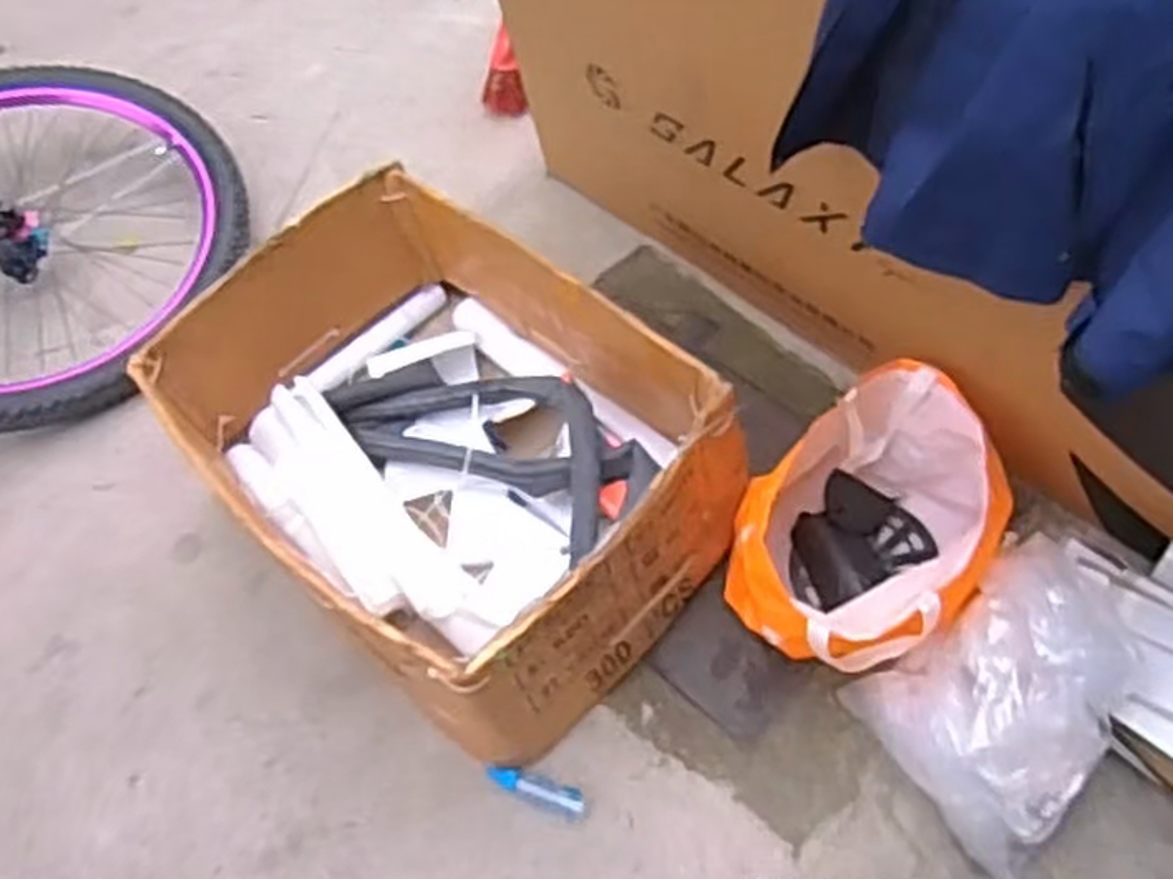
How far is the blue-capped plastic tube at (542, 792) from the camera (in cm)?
130.1
